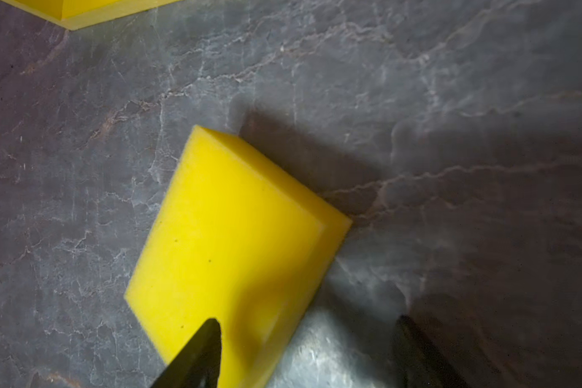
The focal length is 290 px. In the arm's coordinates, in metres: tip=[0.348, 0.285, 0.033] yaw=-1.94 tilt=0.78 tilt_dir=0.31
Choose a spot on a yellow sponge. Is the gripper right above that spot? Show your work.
Yellow sponge: at (236, 234)
Where the gripper would land: (325, 317)
Offset right in the picture ≈ -0.021 m
Offset up in the picture ≈ 0.030 m
Picture right, in the arm's axes = (cos(yaw), sin(yaw)) = (cos(-1.94), sin(-1.94)) = (-0.361, -0.933)
Picture up, in the arm's axes = (-sin(yaw), cos(yaw)) = (0.933, -0.361)
Move = offset right × picture right + offset up × picture up = -0.021 × (-0.361, -0.933) + 0.030 × (0.933, -0.361) = (0.036, 0.009) m
New position = tip + move = (0.348, 0.285) + (0.036, 0.009) = (0.384, 0.294) m
Distance to move = √(0.036² + 0.009²) = 0.037 m
Lined up (within 0.02 m)? 0.037 ≥ 0.02, so no
